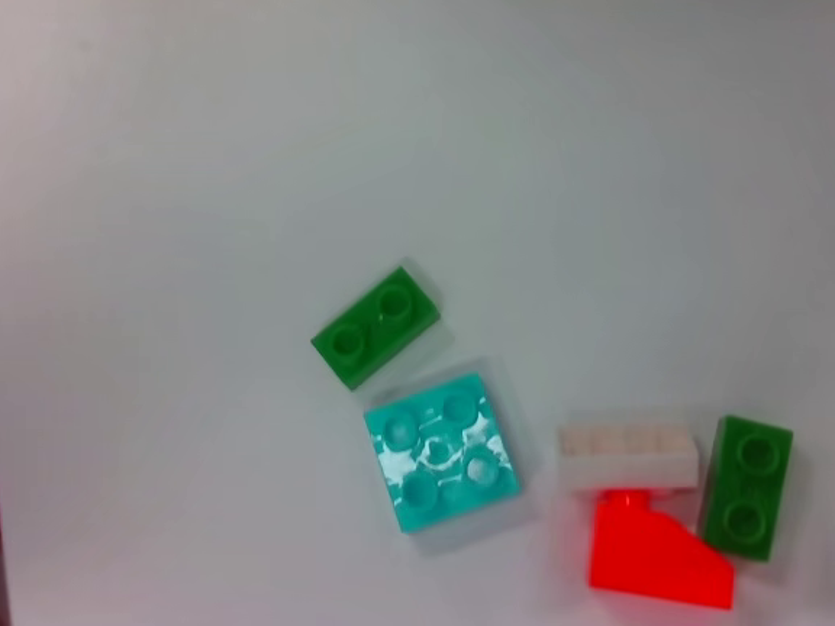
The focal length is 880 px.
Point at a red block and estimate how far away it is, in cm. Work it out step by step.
Position in the image: (658, 558)
Edges: (592, 535), (725, 557)
Size in the image = √((725 - 592)² + (557 - 535)²) = 135 px
Real size ≈ 3.0 cm
Distance = focal length · real size / size in the image = 880 · 3.0 / 135 = 19.6 cm
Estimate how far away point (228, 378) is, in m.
0.238
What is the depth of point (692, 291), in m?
0.228
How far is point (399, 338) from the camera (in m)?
0.226
